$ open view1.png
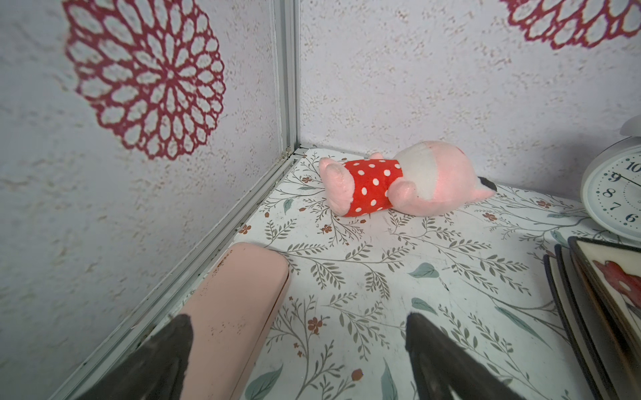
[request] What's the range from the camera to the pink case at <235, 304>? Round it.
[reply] 19 centimeters
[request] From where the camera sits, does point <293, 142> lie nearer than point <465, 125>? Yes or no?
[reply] no
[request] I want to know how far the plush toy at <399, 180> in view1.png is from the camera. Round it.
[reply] 26 centimeters
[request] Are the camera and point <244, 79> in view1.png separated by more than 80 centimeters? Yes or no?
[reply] no
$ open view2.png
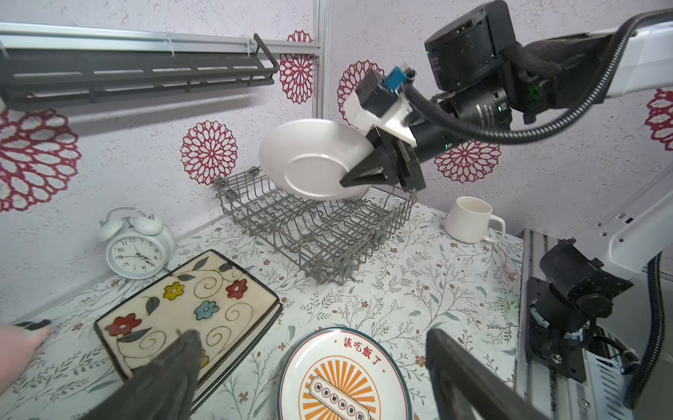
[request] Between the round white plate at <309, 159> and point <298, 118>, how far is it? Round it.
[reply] 63 centimeters
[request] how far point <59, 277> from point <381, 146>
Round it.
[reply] 67 centimeters
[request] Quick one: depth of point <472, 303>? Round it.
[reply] 47 centimeters
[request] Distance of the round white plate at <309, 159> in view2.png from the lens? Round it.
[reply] 32 centimeters
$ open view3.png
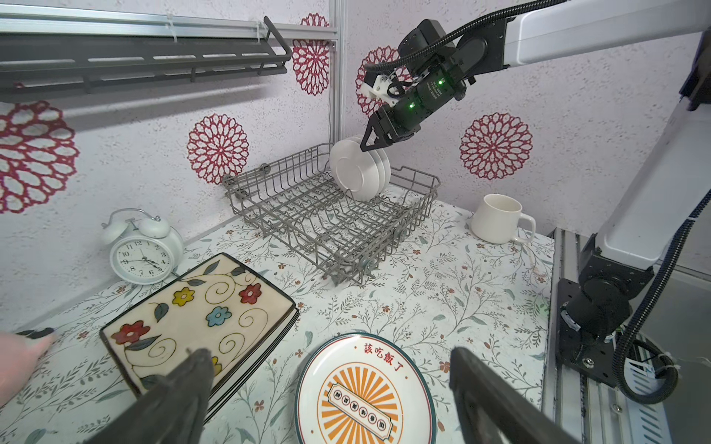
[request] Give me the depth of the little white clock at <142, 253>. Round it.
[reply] 47 centimeters
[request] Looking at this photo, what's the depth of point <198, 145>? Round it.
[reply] 61 centimeters
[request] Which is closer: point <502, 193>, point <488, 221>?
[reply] point <488, 221>
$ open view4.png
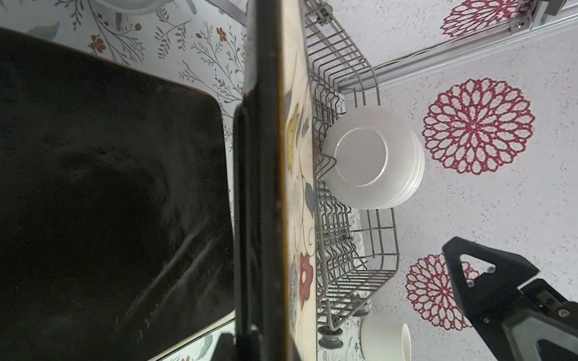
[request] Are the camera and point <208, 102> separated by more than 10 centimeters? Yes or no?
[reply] yes
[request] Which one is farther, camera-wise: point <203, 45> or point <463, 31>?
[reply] point <463, 31>
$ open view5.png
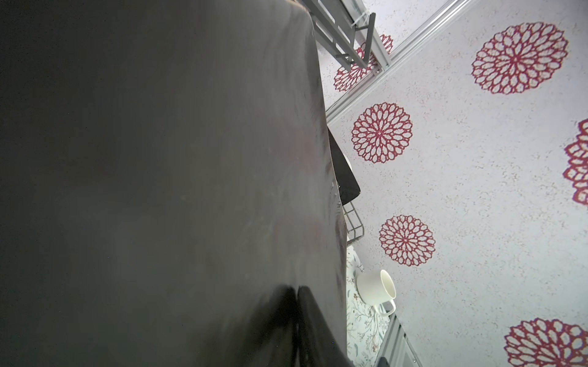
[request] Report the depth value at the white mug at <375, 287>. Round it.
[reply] 64 centimeters
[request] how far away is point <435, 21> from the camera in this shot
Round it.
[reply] 64 centimeters
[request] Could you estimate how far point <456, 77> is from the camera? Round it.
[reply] 63 centimeters
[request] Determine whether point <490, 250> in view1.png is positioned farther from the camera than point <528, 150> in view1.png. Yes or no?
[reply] no
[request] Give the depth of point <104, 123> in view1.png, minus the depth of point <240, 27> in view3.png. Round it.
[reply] -36 centimeters
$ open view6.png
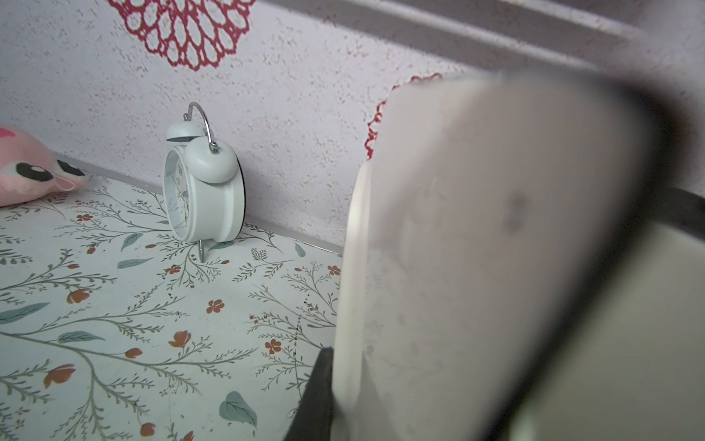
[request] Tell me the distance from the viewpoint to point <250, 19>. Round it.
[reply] 32 centimeters
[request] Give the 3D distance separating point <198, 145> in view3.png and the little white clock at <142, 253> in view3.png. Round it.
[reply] 27 centimeters
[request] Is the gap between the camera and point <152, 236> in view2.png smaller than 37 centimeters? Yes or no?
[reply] no
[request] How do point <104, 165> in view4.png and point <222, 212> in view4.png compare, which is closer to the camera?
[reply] point <104, 165> in view4.png
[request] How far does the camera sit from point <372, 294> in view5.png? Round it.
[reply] 65 centimeters
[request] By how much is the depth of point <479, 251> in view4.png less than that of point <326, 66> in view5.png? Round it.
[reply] 37 centimeters
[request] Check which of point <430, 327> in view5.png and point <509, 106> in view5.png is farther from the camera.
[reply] point <430, 327> in view5.png
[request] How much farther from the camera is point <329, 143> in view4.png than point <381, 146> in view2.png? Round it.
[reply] 31 centimeters
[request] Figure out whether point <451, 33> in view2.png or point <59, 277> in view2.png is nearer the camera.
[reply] point <451, 33> in view2.png
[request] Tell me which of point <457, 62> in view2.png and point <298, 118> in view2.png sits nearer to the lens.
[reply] point <457, 62> in view2.png
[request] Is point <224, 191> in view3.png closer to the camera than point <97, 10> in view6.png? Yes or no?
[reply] no
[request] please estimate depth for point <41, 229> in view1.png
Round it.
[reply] 18 centimeters
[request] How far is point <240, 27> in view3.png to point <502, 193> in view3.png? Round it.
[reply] 79 centimeters
